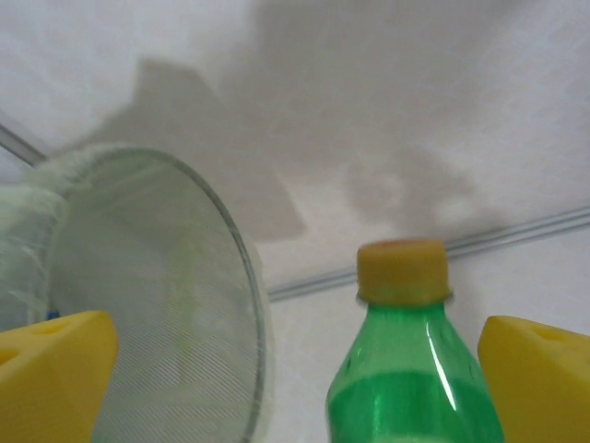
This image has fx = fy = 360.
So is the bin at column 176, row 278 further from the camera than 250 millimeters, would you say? yes
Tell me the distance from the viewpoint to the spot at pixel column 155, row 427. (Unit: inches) 13.4 inches or so.
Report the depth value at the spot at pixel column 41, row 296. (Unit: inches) Roughly 6.5 inches from the viewpoint.
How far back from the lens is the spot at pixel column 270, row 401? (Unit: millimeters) Somewhere near 344 millimeters.
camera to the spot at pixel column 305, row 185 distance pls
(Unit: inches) Close to 24.7 inches.
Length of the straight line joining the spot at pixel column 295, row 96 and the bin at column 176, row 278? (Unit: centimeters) It's about 27.4 centimeters.
